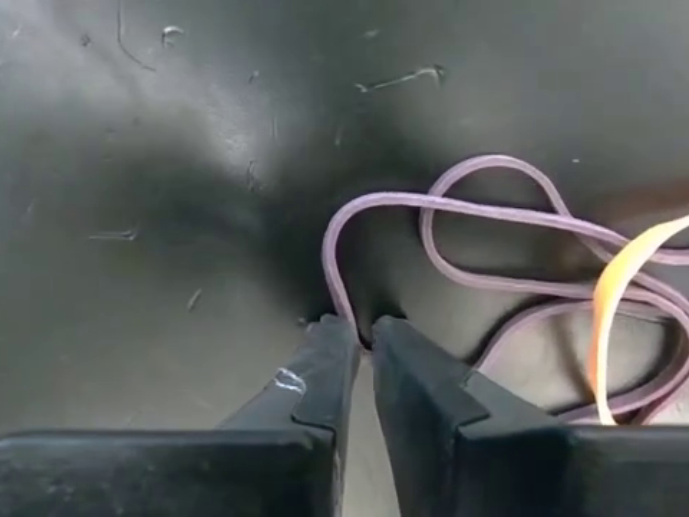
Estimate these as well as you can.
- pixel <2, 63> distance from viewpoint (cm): 7.5
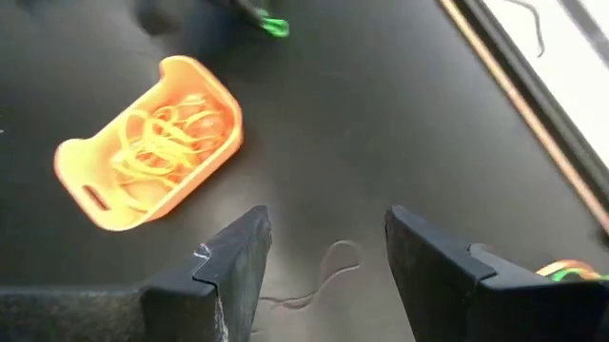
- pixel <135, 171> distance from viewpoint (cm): 30.8
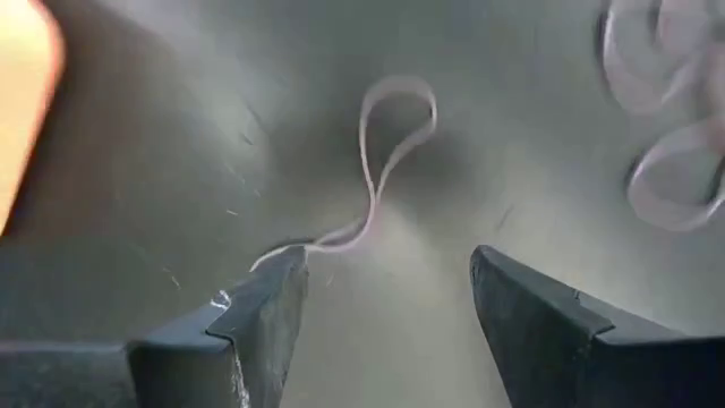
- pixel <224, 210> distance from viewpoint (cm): 19.9
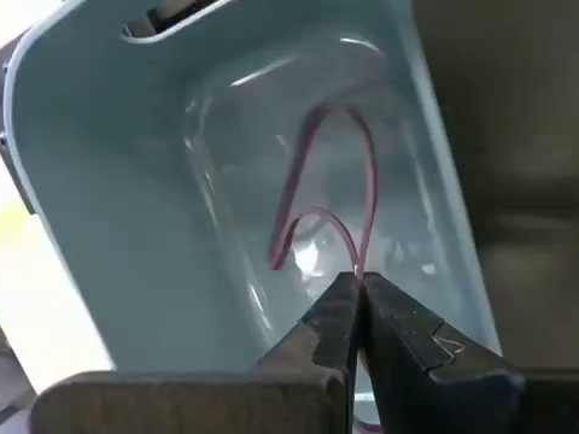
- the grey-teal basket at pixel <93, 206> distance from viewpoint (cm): 12.2
